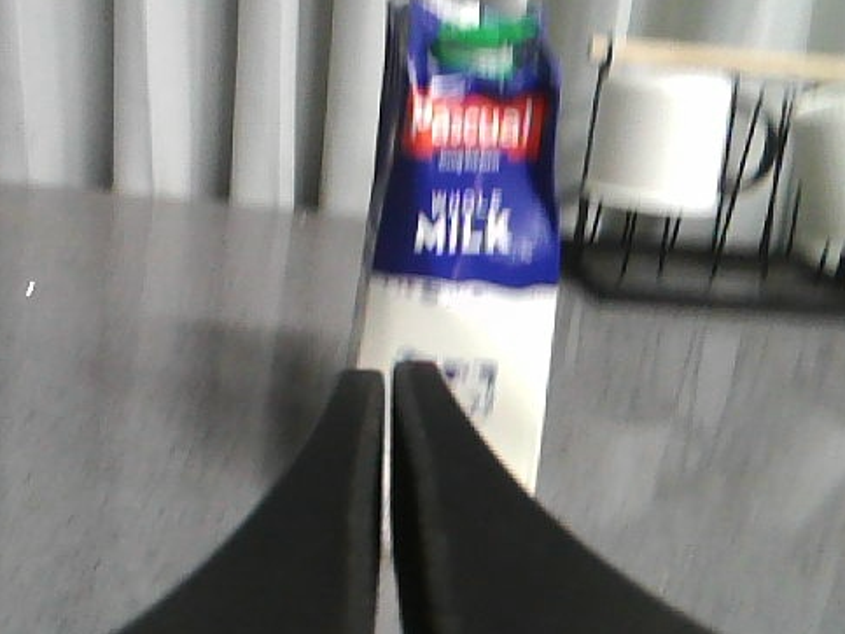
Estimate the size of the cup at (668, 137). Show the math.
True size ~ 9.7 cm
Edges: (656, 213), (680, 72)
Apparent size = sqrt((680 - 656)**2 + (213 - 72)**2) = 143 px
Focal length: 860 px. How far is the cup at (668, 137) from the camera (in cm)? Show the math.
Depth = focal length * true size / apparent size = 860 * 9.7 / 143 = 58.3 cm
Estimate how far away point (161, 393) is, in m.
0.43
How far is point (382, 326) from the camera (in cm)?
30.1
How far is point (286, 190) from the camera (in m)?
0.78
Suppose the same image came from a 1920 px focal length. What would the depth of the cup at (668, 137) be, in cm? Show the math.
Depth = focal length * true size / apparent size = 1920 * 9.7 / 143 = 130.2 cm
